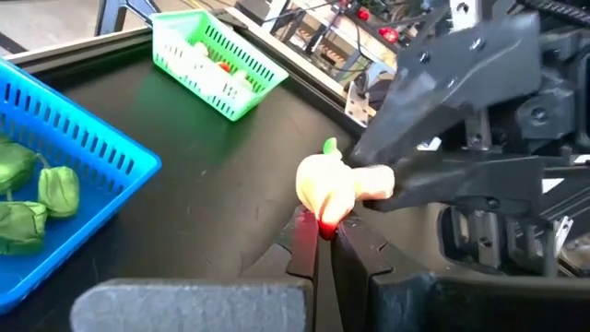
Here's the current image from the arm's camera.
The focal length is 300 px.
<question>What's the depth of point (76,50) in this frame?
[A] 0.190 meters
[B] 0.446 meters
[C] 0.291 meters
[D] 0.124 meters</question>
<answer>C</answer>
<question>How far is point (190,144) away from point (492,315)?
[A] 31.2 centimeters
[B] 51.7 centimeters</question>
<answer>A</answer>
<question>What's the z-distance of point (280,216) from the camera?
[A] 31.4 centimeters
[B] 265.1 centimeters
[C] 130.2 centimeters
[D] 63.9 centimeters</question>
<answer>A</answer>
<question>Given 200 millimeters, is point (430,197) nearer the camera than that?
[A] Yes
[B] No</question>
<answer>A</answer>
